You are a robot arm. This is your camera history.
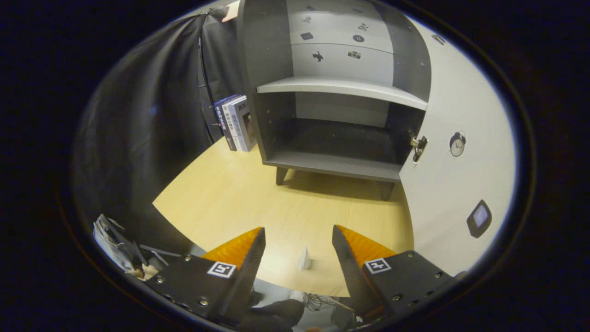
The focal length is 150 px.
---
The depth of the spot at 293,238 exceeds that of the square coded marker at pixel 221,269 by 27.2 centimetres.
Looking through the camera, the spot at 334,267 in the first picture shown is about 26.5 centimetres away.
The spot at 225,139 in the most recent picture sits 73.7 centimetres from the camera.
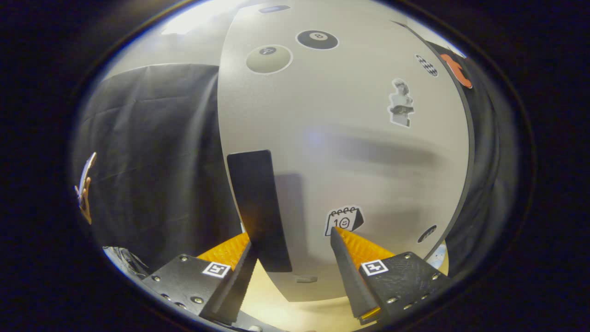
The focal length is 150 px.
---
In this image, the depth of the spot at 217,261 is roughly 7.5 centimetres.
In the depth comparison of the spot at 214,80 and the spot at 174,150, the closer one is the spot at 174,150.
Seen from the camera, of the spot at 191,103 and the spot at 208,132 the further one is the spot at 208,132.
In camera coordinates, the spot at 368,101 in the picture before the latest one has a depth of 43.1 centimetres.
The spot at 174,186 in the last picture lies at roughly 56.7 centimetres from the camera.
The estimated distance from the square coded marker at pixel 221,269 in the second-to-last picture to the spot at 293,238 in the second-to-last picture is 29.8 centimetres.
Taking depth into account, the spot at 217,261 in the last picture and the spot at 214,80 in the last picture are 112.3 centimetres apart.
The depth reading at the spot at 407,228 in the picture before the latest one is 29.5 centimetres.
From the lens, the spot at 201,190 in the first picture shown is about 48.3 centimetres away.
